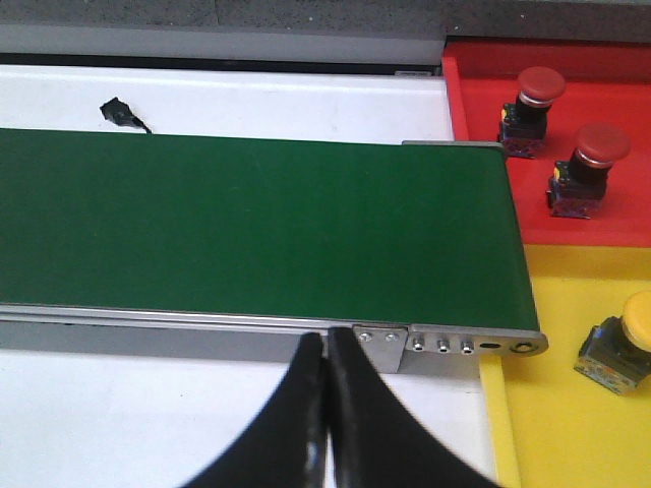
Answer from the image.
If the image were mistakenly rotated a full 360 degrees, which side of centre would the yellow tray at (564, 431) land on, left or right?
right

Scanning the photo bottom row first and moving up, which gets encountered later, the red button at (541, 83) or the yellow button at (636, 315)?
the red button

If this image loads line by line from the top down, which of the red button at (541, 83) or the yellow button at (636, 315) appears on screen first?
the red button

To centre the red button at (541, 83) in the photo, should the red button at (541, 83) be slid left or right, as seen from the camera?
left

